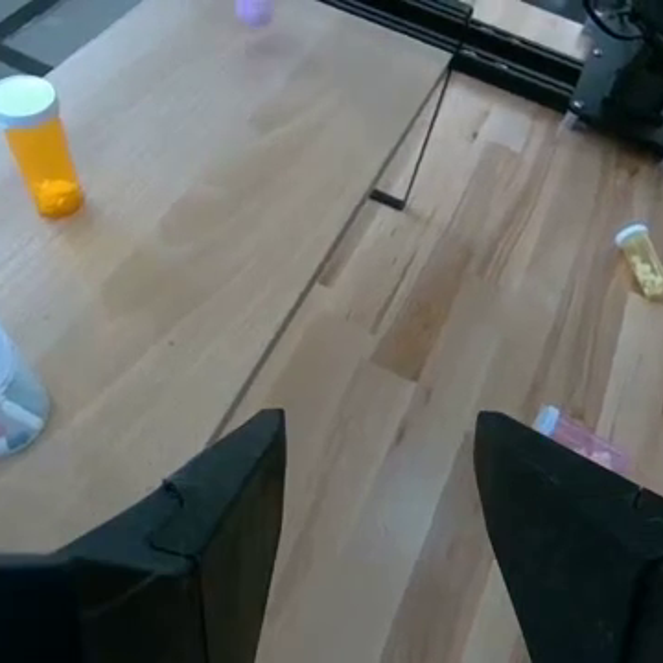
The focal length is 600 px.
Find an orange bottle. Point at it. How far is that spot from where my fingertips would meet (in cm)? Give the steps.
Where the fingertips would meet: at (392, 441), depth: about 11.0 cm
Orange bottle: at (35, 146), depth: about 25.3 cm
Forward = object depth - fingertip depth = 25.3 - 11.0 = 14.3 cm
Right of the fingertips: about -13.8 cm
Down from the fingertips: about -10.0 cm
Distance = sqrt(forward^2 + right^2 + down^2) = sqrt(14.3^2 + (-13.8)^2 + (-10.0)^2) = 22.2 cm
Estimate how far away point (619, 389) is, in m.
0.455
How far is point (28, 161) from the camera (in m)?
0.260
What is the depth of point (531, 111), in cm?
62.3
